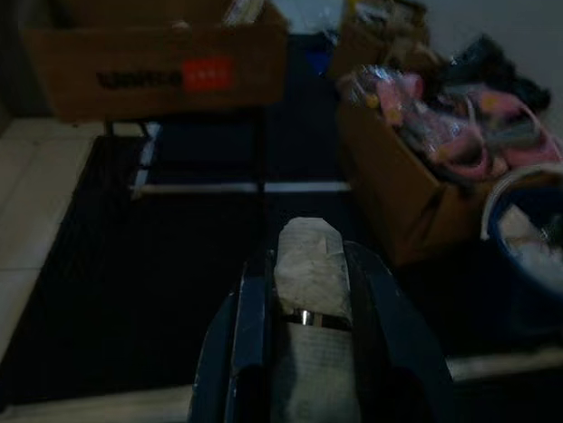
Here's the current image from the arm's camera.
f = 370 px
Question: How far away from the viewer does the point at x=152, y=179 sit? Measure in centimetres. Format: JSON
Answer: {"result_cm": 113.8}

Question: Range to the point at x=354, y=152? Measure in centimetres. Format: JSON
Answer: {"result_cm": 103.3}

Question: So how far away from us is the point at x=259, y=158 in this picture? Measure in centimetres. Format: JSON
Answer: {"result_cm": 97.4}

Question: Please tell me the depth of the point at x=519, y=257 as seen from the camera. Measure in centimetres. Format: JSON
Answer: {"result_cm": 71.2}

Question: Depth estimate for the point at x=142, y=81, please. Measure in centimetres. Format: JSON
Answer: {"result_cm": 66.4}

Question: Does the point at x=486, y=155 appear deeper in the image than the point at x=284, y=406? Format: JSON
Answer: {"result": true}

